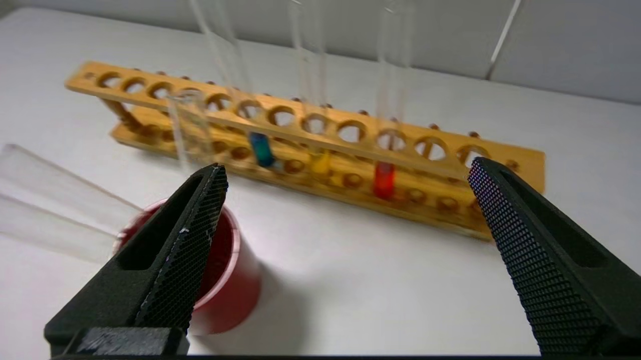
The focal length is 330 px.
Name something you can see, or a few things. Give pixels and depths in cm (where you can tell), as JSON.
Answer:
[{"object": "red tube", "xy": [384, 181], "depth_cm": 28.1}, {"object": "teal tube", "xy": [261, 148], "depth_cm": 30.5}, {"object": "yellow tube", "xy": [320, 154]}]

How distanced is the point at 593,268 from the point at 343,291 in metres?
0.209

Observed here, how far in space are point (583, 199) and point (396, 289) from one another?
0.199 meters

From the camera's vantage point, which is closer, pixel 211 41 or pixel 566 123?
pixel 211 41

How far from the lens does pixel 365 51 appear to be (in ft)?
1.399

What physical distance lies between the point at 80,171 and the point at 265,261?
24.3cm

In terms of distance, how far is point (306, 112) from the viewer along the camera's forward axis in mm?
242

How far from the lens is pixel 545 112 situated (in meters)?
0.362

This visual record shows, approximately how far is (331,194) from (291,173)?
4.6 cm

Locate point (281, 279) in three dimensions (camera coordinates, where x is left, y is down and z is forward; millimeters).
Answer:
(35, 81, 276)

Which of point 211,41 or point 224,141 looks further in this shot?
point 224,141

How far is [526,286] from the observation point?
0.090m

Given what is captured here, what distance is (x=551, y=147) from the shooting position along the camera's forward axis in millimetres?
335

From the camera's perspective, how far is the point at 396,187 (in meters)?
0.303

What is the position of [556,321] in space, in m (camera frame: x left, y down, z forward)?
(-0.056, 0.033, 0.078)

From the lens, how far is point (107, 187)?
343 millimetres

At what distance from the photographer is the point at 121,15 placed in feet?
1.742

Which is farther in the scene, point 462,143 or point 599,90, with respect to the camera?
point 599,90
